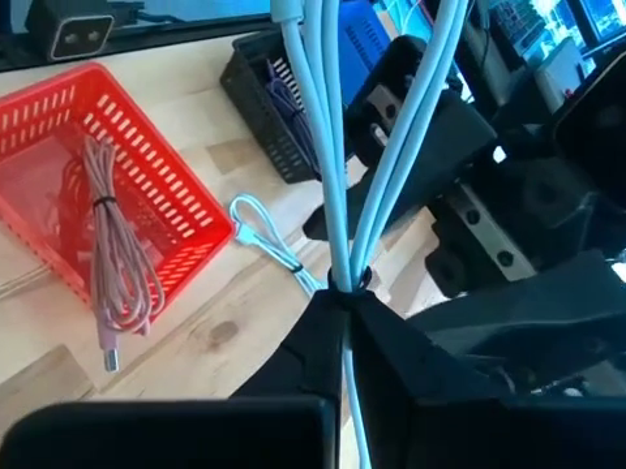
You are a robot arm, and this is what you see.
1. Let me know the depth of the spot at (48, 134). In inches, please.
11.7 inches, roughly.
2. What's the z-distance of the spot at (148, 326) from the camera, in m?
0.237 metres from the camera.
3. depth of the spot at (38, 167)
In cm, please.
28.9 centimetres or so.
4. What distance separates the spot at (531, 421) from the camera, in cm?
Somewhere near 3.5 centimetres.
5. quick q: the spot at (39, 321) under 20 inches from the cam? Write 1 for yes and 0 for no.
1
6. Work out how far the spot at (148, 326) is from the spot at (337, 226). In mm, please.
It comes to 183 millimetres.
